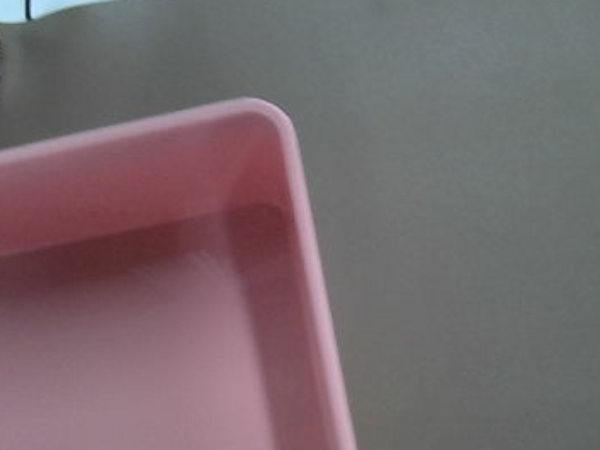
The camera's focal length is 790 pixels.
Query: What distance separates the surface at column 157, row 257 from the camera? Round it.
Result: 35 centimetres.
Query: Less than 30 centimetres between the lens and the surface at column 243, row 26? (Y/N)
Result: N.
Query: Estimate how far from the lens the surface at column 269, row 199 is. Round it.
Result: 34 centimetres.
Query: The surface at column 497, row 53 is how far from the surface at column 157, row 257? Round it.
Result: 17 centimetres.
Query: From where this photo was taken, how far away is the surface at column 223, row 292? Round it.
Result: 34 centimetres.
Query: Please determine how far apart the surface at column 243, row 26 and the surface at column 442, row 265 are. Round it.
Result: 14 centimetres.
